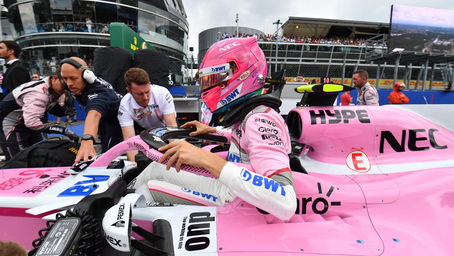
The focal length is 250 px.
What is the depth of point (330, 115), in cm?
115.1
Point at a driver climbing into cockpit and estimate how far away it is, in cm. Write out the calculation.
Pixel: (247, 140)
Edges: (214, 205), (255, 39)
Size in pixels = √((255 − 214)² + (205 − 39)²) = 171 px
Real size ≈ 67.8 cm
Depth = focal length × real size ÷ size in pixels = 250 × 67.8 ÷ 171 = 99.1 cm
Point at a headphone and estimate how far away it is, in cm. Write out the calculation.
Pixel: (85, 73)
Edges: (63, 58), (94, 80)
Size in pixels = √((94 − 63)² + (80 − 58)²) = 38 px
Real size ≈ 23.2 cm
Depth = focal length × real size ÷ size in pixels = 250 × 23.2 ÷ 38 = 152.6 cm
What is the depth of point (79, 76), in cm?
151.6
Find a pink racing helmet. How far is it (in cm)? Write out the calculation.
Pixel: (231, 72)
Edges: (208, 108), (255, 38)
Size in pixels = √((255 − 208)² + (108 − 38)²) = 84 px
Real size ≈ 34.8 cm
Depth = focal length × real size ÷ size in pixels = 250 × 34.8 ÷ 84 = 103.6 cm
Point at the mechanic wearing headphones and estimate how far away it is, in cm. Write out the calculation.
Pixel: (94, 106)
Edges: (77, 57), (107, 149)
Size in pixels = √((107 − 77)² + (149 − 57)²) = 97 px
Real size ≈ 59.8 cm
Depth = focal length × real size ÷ size in pixels = 250 × 59.8 ÷ 97 = 154.1 cm
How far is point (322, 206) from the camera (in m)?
0.933
